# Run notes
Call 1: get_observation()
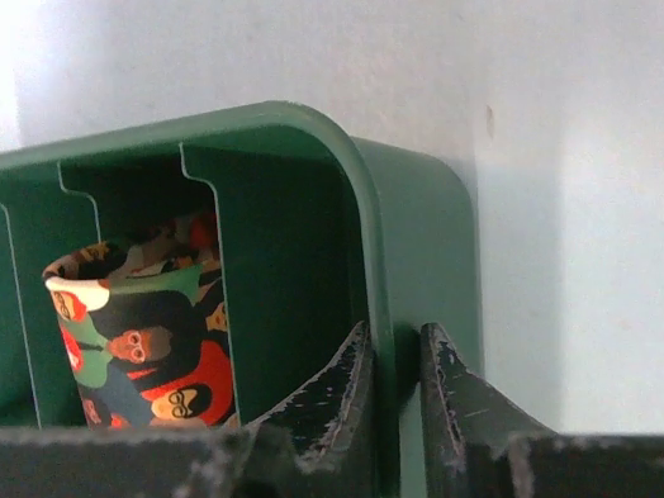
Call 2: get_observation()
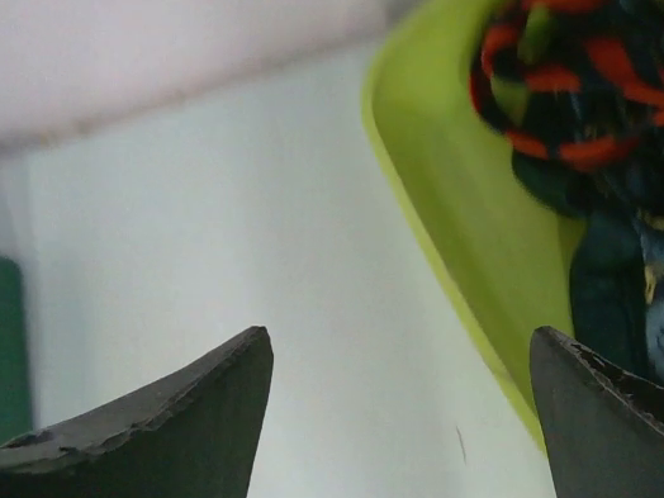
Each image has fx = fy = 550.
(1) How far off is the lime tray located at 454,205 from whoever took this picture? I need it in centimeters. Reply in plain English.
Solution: 39.2 cm or so.
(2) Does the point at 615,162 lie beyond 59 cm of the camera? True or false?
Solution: False
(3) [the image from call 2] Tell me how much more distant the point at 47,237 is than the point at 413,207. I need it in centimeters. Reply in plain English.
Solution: Roughly 19.6 cm farther from the camera.
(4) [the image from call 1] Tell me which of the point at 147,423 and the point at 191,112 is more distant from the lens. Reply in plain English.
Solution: Looks like the point at 191,112.
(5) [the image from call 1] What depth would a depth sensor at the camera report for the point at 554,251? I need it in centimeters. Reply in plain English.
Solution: 17.4 cm, roughly.
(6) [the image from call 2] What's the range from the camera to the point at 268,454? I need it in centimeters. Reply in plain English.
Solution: Estimated at 41.4 cm.
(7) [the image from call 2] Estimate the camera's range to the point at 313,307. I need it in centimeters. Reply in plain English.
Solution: Its depth is about 42.3 cm.
